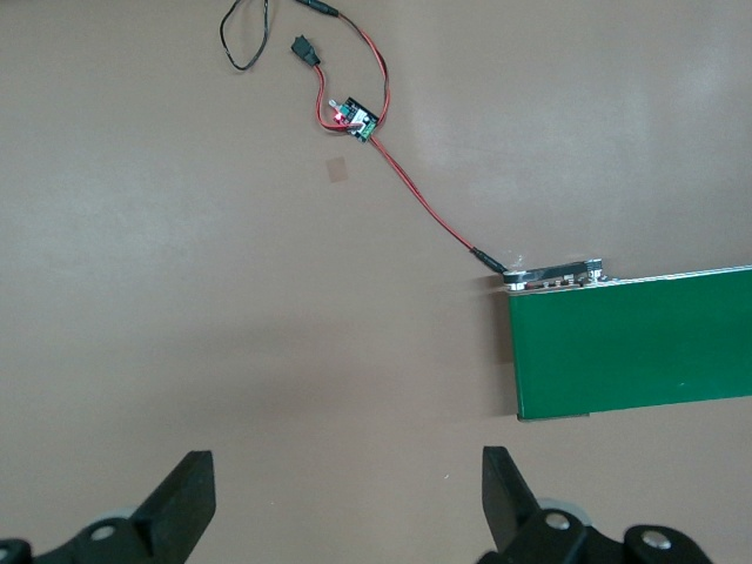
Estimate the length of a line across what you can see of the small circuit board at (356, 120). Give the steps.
Physical span: about 6.7 cm
Edges: (330, 100), (372, 132)
Apparent span = sqrt((372 - 330)^2 + (132 - 100)^2) = 53 px
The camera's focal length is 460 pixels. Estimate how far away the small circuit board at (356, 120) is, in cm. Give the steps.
Depth = focal length * physical span / apparent span = 460 * 6.7 / 53 = 58.2 cm
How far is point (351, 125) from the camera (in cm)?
56.6
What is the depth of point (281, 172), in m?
0.584
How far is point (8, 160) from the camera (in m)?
0.599
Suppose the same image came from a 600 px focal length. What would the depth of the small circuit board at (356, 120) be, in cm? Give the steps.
Depth = focal length * physical span / apparent span = 600 * 6.7 / 53 = 75.8 cm
